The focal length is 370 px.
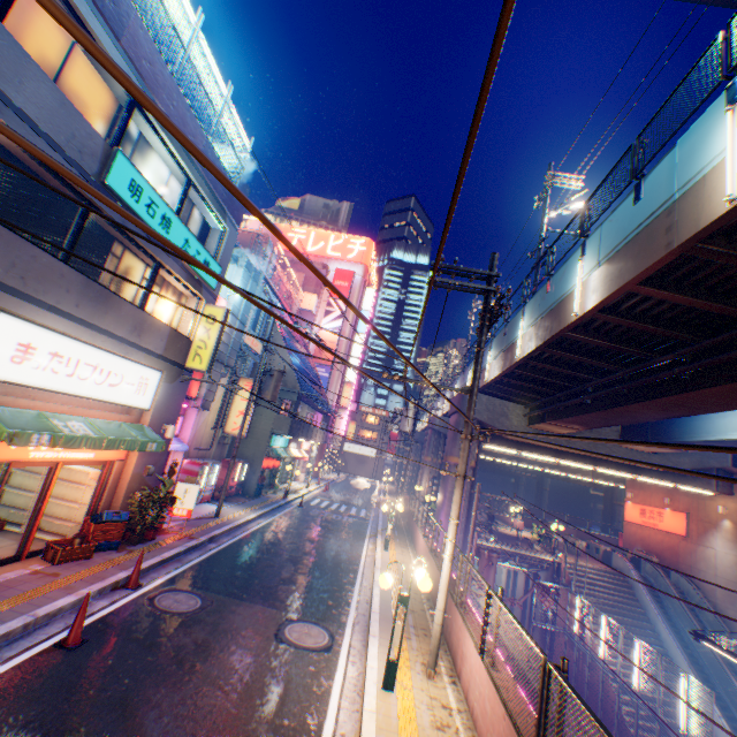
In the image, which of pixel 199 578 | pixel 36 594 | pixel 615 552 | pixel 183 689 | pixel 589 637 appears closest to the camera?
pixel 183 689

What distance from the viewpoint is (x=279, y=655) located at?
25.1ft

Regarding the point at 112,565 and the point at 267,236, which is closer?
the point at 112,565

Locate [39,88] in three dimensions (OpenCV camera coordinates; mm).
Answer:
(-6137, -5234, 6879)

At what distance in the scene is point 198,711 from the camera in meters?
5.77

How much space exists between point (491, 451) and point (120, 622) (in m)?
34.6

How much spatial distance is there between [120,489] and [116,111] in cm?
1058

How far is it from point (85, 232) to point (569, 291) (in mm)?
13753

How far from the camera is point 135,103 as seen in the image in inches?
360

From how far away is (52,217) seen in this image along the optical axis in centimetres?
823

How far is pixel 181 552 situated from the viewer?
11.8 m

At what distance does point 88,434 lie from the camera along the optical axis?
29.2ft

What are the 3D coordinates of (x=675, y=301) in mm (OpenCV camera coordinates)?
(7411, -1627, 8898)

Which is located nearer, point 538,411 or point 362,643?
point 362,643

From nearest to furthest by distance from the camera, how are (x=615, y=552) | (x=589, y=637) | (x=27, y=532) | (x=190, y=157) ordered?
(x=27, y=532), (x=190, y=157), (x=589, y=637), (x=615, y=552)

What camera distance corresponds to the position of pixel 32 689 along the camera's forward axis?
5500 mm

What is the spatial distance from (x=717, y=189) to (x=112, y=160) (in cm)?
1241

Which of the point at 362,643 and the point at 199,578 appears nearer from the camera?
the point at 362,643

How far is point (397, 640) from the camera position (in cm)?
716

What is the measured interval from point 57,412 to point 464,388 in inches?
389

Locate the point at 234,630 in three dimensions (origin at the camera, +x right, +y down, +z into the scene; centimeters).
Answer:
(-300, 585, 823)

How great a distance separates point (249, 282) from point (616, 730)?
90.8 ft

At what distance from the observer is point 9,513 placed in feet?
36.0
